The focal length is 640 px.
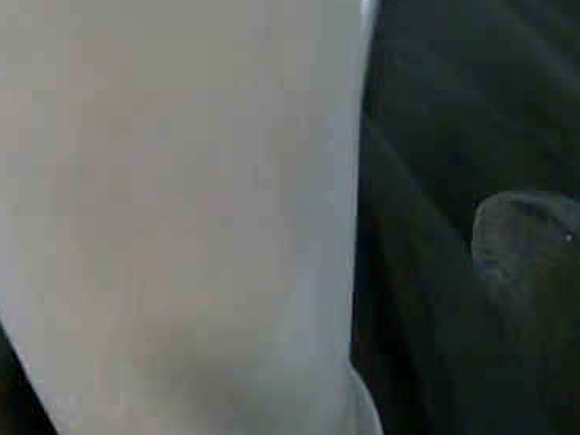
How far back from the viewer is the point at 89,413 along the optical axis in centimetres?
6.2

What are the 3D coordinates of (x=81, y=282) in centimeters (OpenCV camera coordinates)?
(-1.8, 0.6, 5.4)

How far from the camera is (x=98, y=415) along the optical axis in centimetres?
6.2

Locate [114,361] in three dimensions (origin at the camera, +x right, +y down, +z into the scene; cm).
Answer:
(-1.6, 1.3, 5.8)

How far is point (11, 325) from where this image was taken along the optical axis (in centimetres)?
5.9

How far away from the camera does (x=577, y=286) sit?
0.08m

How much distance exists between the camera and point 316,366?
6.8 centimetres

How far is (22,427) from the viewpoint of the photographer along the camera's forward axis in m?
0.07

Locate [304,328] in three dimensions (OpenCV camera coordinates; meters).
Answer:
(0.001, 0.011, 0.064)

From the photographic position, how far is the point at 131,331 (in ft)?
0.18

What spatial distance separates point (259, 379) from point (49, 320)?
0.79 inches

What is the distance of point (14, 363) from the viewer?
6.2 cm

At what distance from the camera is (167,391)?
0.06 meters
